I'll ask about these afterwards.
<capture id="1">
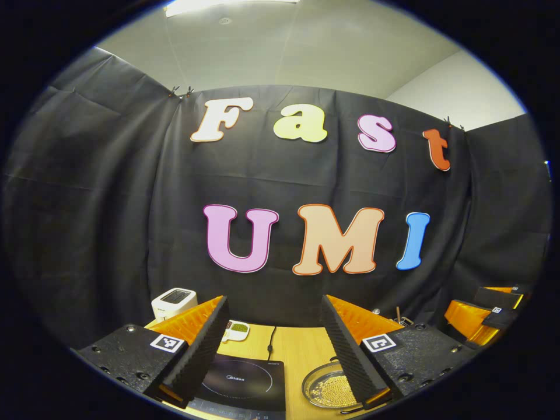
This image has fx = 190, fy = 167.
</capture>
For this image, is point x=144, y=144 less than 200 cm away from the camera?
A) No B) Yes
B
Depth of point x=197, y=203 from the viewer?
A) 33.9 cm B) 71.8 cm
B
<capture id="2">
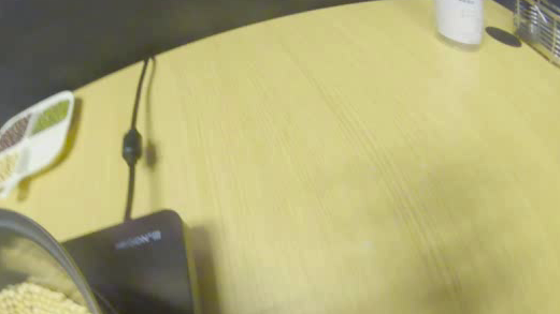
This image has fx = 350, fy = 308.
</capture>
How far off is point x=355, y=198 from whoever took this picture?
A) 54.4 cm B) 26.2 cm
B
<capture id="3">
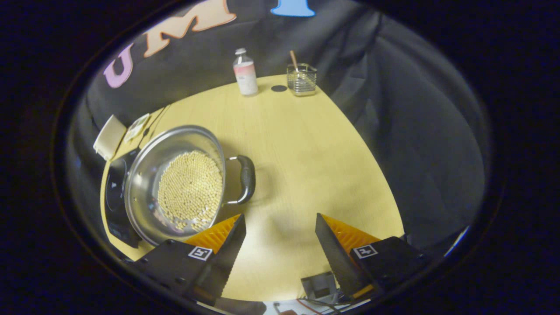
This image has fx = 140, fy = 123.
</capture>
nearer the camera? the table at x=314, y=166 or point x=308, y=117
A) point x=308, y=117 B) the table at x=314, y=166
B
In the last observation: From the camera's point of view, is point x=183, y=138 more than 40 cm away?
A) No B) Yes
A
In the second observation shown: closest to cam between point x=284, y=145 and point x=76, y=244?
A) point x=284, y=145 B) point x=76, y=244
B
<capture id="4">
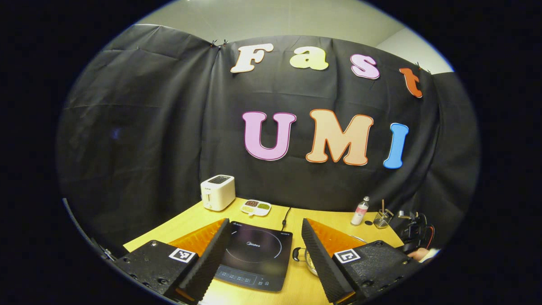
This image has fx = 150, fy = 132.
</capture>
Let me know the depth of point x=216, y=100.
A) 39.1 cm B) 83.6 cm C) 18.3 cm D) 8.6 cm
B
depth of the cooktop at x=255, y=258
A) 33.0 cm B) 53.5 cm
A
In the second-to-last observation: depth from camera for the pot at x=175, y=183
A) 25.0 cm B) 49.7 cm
A
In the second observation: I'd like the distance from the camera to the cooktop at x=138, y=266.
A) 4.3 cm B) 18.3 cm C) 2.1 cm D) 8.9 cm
B
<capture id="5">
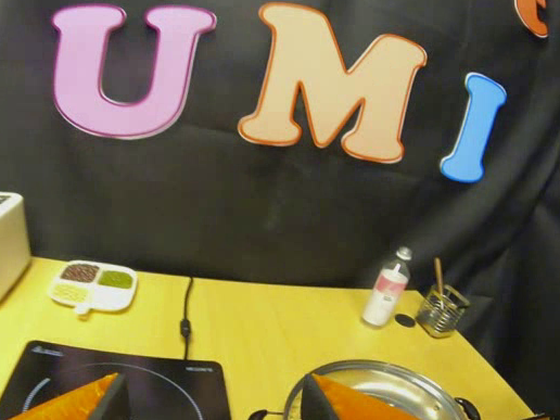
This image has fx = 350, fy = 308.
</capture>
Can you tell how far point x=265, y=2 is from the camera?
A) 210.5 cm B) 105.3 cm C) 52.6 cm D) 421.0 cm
C
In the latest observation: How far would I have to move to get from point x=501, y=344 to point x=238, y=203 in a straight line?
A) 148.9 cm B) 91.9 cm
B
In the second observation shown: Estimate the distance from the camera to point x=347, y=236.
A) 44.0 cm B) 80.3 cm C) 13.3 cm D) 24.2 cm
D
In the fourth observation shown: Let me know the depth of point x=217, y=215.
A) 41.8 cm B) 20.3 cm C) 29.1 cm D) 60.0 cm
D
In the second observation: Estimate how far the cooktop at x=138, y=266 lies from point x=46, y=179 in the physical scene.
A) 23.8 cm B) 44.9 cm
A
